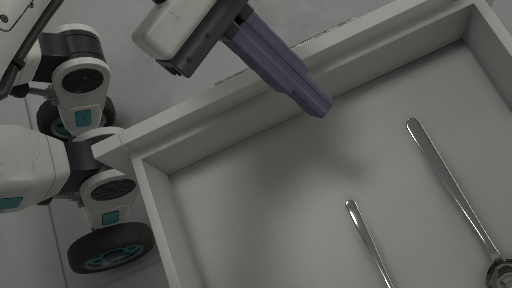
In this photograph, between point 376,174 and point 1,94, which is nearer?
point 1,94

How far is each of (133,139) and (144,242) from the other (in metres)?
0.665

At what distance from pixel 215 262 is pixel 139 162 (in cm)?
15.6

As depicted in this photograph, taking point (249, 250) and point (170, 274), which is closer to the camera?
point (170, 274)

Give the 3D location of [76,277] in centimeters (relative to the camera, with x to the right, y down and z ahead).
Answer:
(-49.2, 36.6, 130.4)

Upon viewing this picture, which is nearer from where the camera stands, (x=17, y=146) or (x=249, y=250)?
(x=249, y=250)

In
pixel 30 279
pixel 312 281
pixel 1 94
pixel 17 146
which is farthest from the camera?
pixel 30 279

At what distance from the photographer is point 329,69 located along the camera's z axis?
553mm

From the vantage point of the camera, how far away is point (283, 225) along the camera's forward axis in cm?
58.9

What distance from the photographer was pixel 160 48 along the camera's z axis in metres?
0.355

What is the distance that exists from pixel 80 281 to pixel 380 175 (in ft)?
3.322

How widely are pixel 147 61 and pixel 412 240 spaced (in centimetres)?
111.6

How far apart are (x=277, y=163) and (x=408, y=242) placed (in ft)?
0.606

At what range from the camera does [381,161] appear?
1.919 ft

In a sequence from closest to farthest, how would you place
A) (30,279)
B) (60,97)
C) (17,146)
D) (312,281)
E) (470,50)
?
(312,281)
(470,50)
(17,146)
(60,97)
(30,279)

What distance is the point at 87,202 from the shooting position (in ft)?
3.020

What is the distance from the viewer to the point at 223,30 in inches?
14.75

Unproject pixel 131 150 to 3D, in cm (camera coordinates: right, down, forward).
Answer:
(-14.9, 0.8, 57.0)

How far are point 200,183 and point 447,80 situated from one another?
1.122 feet

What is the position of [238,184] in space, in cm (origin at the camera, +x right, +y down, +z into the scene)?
(-2.3, 5.3, 61.9)

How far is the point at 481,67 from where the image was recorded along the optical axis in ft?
1.940

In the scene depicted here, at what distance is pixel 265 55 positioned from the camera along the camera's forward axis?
0.407 metres

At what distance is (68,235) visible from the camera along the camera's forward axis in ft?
4.425
